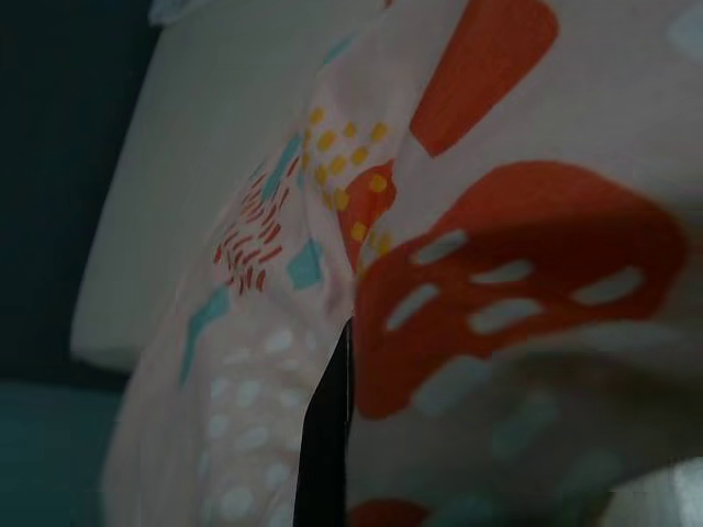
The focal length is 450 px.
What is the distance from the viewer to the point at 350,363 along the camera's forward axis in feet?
0.252

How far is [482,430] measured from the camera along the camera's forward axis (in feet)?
0.209

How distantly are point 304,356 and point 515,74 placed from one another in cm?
8.2

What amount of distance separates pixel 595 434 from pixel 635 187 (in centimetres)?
3.7

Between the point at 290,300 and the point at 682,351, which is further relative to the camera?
the point at 290,300

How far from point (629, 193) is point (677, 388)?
2.9 cm

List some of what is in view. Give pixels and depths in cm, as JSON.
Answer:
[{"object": "printed pillow", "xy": [505, 254], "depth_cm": 7.3}]

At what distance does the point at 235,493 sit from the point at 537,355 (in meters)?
0.078

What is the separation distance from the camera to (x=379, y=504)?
0.204ft

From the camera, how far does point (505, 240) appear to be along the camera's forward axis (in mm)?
73

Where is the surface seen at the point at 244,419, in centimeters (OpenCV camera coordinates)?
(-2.7, 4.2, 11.5)

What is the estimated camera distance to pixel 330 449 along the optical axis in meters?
0.064

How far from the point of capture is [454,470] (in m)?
0.063

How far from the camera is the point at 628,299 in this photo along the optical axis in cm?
6.6

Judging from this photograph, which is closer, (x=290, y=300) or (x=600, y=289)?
(x=600, y=289)

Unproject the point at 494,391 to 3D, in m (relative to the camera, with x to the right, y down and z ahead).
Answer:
(0.021, 0.019, 0.065)

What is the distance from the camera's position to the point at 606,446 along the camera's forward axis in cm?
6.5
